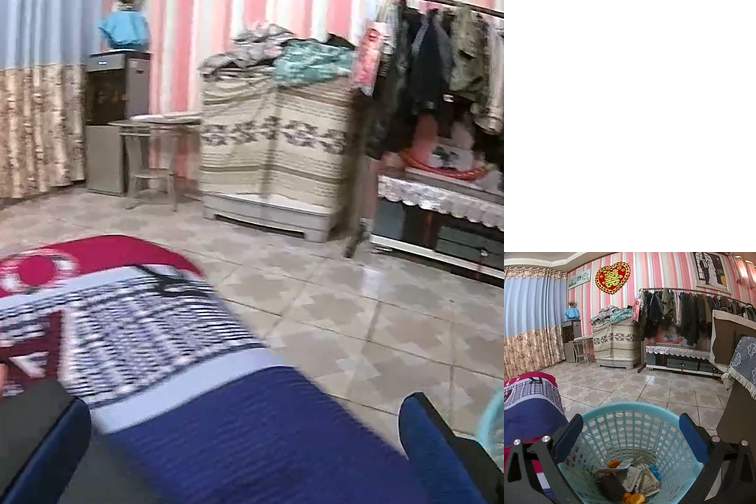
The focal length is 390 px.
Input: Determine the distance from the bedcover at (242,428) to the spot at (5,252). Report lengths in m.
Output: 1.87
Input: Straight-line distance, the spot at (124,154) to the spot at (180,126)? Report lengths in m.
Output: 0.47
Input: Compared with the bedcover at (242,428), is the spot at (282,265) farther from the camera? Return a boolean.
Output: True
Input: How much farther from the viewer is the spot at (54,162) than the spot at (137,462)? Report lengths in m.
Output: 2.35
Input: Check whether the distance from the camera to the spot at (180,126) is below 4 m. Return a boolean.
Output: True
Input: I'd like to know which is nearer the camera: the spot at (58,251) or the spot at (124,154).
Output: spot at (58,251)
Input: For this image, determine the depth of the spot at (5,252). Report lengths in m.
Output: 1.67
